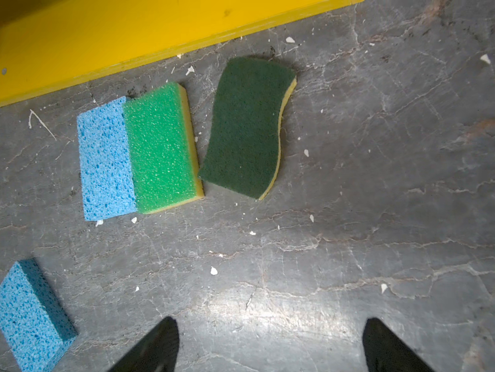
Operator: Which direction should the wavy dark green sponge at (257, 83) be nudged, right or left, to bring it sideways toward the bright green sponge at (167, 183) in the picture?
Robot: left
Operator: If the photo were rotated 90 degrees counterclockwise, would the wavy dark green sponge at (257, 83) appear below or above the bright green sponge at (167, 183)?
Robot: above
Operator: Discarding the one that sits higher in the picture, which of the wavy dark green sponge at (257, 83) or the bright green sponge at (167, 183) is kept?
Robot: the bright green sponge
